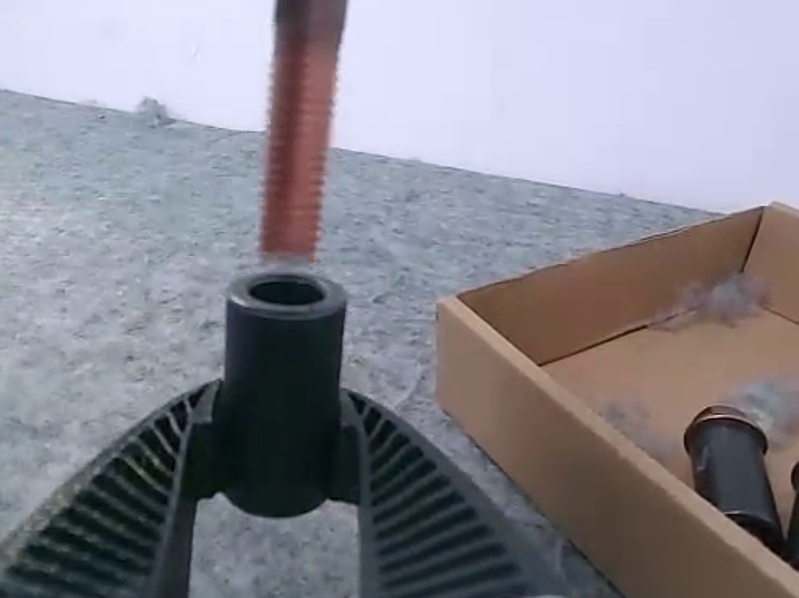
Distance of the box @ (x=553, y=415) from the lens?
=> approx. 19.4 cm
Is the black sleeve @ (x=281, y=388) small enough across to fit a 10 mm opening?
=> no
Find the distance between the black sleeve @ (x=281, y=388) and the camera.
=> approx. 11.4 cm
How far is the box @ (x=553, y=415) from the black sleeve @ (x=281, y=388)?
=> approx. 10.8 cm
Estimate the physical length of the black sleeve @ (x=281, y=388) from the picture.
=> approx. 4.1 cm
